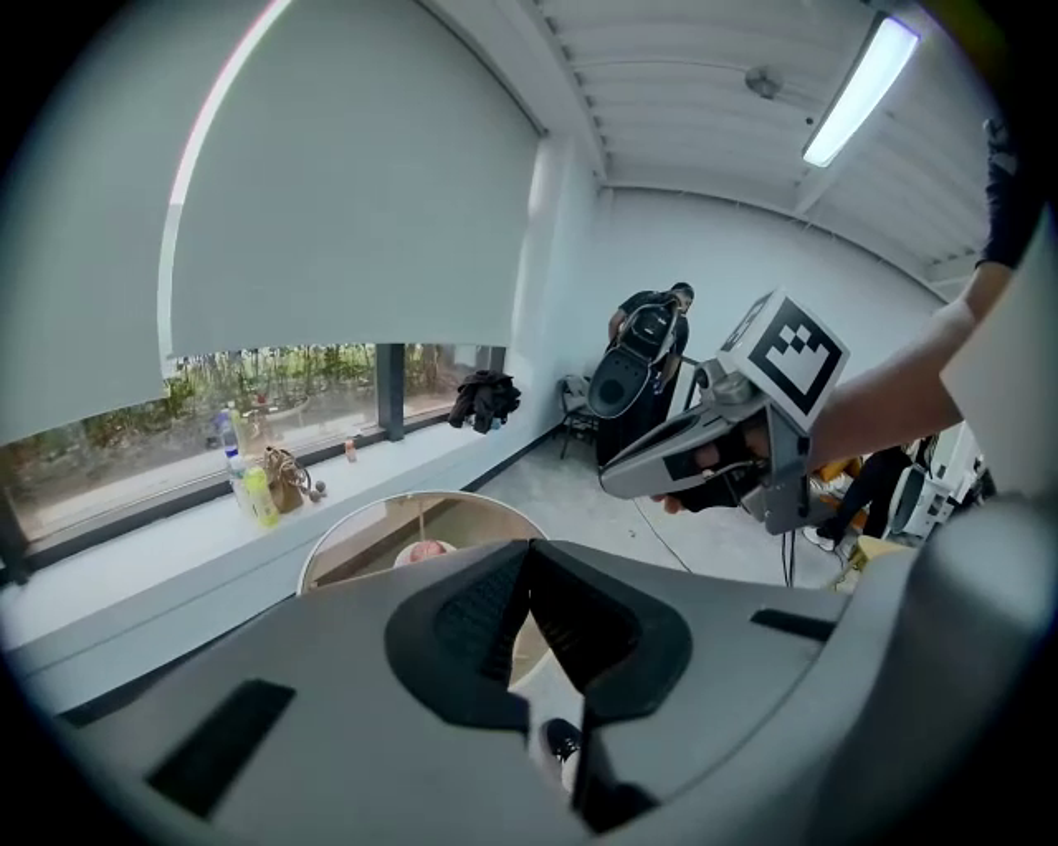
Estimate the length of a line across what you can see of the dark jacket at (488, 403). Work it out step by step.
Actual span: about 40.0 cm
Opposite edges: (458, 393), (512, 411)
Span in pixels = sqrt((512 - 458)^2 + (411 - 393)^2) = 57 px
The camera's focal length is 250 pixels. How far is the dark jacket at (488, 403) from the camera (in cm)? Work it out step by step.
Distance from the camera = focal length * actual span / span in pixels = 250 * 40.0 / 57 = 175.4 cm
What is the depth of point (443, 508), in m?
0.826
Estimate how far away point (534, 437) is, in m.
2.394
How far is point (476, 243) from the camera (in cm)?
128.0
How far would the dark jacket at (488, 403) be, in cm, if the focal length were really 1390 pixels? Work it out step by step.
Distance from the camera = focal length * actual span / span in pixels = 1390 * 40.0 / 57 = 975.4 cm
